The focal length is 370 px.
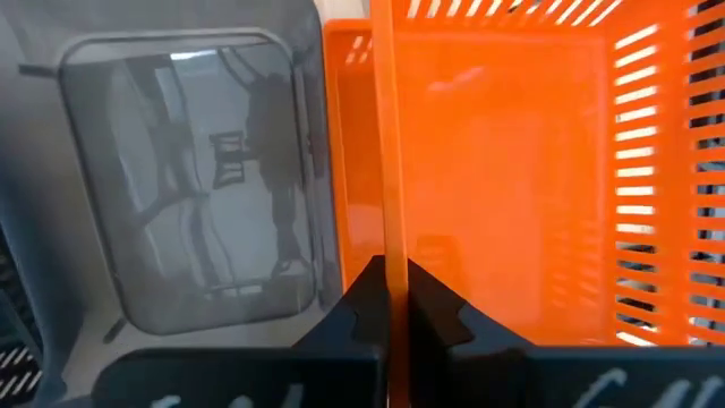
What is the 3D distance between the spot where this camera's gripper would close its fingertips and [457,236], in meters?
0.113

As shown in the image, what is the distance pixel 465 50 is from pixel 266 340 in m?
0.226

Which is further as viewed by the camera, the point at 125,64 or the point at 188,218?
the point at 188,218

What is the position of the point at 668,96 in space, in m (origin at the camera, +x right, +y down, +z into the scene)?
(0.159, -0.056, 0.187)

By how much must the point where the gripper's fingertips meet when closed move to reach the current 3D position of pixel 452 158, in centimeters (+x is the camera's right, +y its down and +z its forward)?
(4.2, -4.6, 9.9)

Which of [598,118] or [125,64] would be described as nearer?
[125,64]

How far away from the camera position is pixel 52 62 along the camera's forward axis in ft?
0.688

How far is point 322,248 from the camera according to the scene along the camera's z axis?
247mm

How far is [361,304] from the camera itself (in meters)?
0.073

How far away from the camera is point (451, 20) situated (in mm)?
192

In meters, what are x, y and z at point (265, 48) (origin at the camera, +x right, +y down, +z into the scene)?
(-0.054, -0.090, 0.208)

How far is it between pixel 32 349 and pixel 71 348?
2.1 cm

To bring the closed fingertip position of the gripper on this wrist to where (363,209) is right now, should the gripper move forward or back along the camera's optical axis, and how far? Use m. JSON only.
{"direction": "forward", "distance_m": 0.099}

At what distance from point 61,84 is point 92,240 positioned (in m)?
0.088

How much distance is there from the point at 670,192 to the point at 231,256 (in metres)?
0.253

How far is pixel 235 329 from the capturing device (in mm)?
250

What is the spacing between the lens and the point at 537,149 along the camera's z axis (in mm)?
217

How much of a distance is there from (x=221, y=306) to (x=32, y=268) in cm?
10.9

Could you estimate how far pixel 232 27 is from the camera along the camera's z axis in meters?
0.210

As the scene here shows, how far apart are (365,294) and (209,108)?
0.569ft

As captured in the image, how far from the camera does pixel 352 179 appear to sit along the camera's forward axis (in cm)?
20.6

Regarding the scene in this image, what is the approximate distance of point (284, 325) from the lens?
256 mm

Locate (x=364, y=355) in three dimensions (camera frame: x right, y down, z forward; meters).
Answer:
(0.000, 0.014, 0.035)

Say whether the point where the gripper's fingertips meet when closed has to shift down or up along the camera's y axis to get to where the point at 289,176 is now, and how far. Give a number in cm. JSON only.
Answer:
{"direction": "up", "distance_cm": 3.7}
